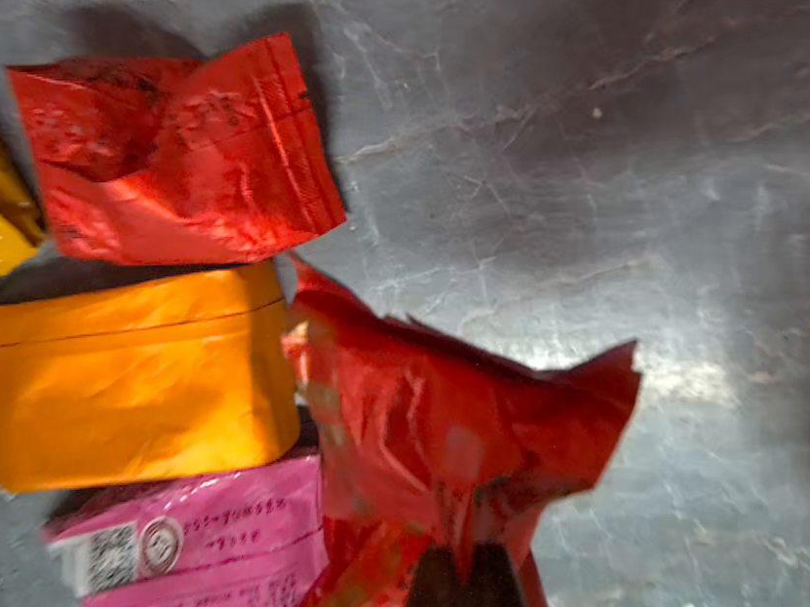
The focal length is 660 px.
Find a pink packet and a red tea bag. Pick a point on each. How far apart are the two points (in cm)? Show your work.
Pink packet: at (195, 559), depth ≈ 19.4 cm
Red tea bag: at (182, 170), depth ≈ 17.2 cm
Gap across the image ≈ 10.6 cm
Depth gap = 19.4 - 17.2 = 2.2 cm
Total distance = √(gap across the image² + depth gap²) = √(10.6² + 2.2²) = 10.8 cm
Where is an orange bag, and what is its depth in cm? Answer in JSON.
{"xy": [136, 381], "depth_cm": 19.4}
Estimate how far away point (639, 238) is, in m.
0.185
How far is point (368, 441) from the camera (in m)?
0.091
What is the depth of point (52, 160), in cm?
17.4
